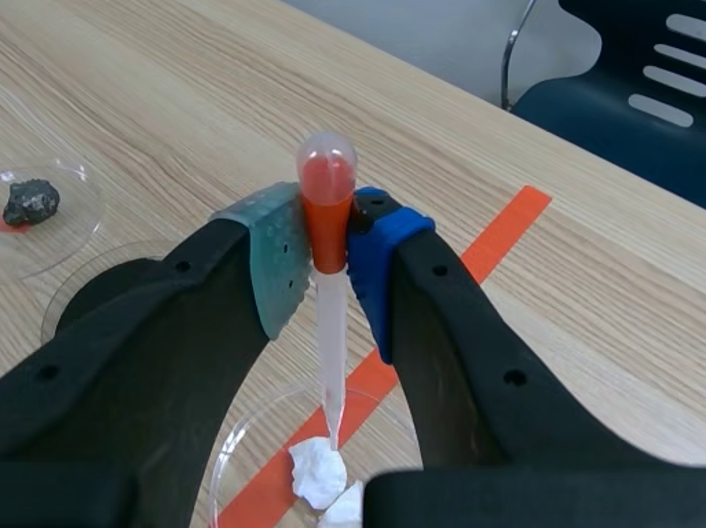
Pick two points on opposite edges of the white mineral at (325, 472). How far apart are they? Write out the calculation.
Real span: about 2.3 cm
Edges: (292, 475), (346, 471)
Span in the image = sqrt((346 - 292)^2 + (475 - 471)^2) = 54 px
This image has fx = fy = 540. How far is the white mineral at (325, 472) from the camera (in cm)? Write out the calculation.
Distance from the camera = focal length * real span / span in the image = 540 * 2.3 / 54 = 23.0 cm
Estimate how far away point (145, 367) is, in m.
0.068
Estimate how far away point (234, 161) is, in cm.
36.2
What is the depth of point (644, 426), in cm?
25.2
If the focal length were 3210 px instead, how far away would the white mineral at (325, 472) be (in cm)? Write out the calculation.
Distance from the camera = focal length * real span / span in the image = 3210 * 2.3 / 54 = 136.7 cm
